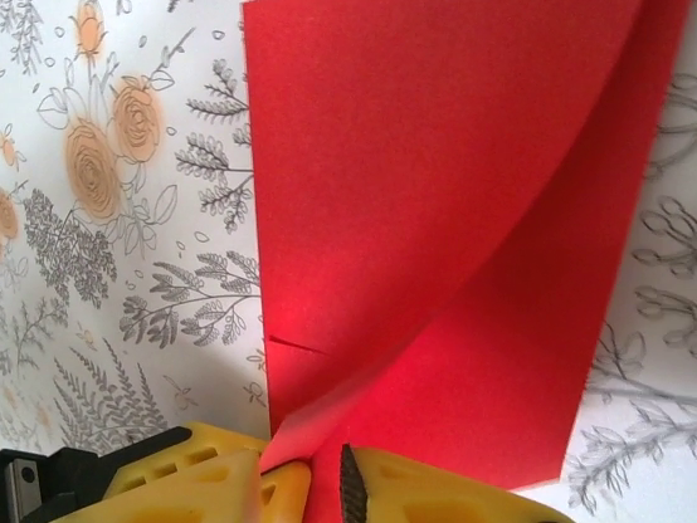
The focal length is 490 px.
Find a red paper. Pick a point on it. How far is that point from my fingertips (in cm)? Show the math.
Where the fingertips would meet: pixel (304, 470), depth ≈ 9.3 cm
Red paper: pixel (452, 136), depth ≈ 10.7 cm
Ahead = object depth - fingertip depth = 10.7 - 9.3 = 1.4 cm
Right of the fingertips ≈ 3.2 cm
Down from the fingertips ≈ -6.8 cm
Total distance = sqrt(ahead^2 + right^2 + down^2) = sqrt(1.4^2 + 3.2^2 + (-6.8)^2) = 7.6 cm
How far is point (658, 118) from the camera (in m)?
0.084
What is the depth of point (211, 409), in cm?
20.0
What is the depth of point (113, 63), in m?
0.173
